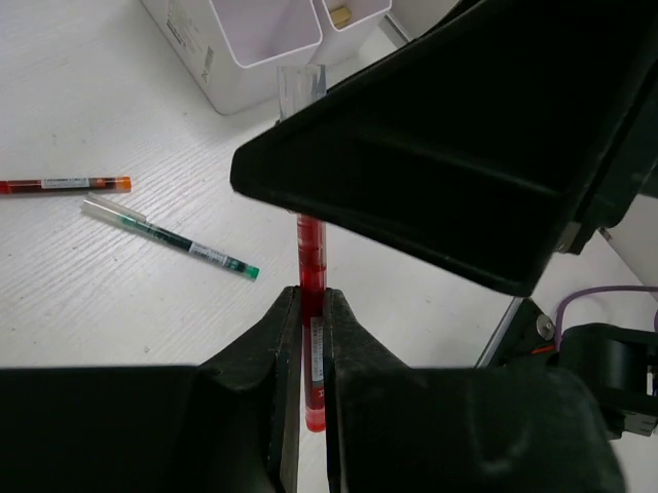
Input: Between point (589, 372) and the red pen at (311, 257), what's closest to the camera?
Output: red pen at (311, 257)
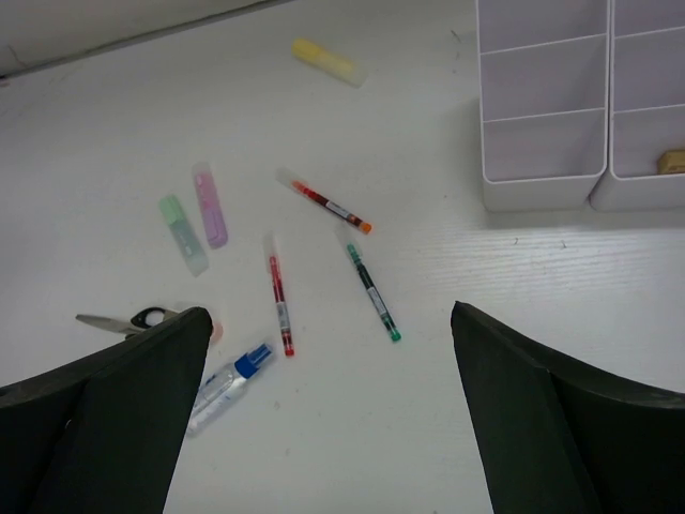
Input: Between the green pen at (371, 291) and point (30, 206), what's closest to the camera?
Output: green pen at (371, 291)
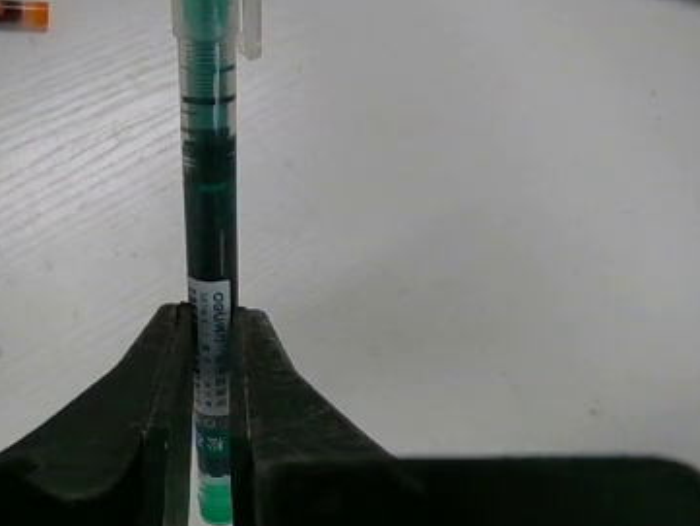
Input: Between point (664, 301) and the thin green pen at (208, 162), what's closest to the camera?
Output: thin green pen at (208, 162)
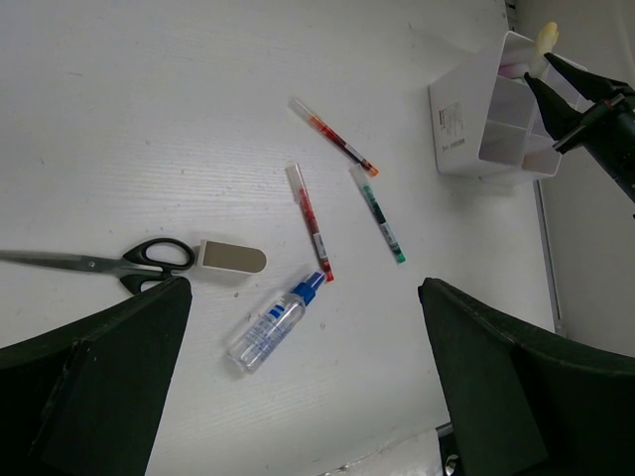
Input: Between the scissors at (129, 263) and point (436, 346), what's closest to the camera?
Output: point (436, 346)
